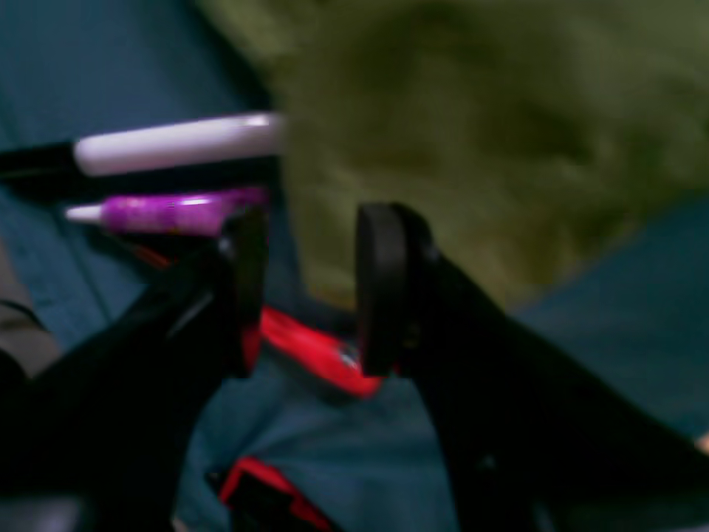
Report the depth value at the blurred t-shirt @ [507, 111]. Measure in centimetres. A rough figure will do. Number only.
13

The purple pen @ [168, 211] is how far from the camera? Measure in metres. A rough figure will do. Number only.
0.17

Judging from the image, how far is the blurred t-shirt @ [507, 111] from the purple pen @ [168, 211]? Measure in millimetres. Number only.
134

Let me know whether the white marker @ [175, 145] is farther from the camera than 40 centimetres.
No.

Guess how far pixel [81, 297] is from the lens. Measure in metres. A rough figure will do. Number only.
0.18

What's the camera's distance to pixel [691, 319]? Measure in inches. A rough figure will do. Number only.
7

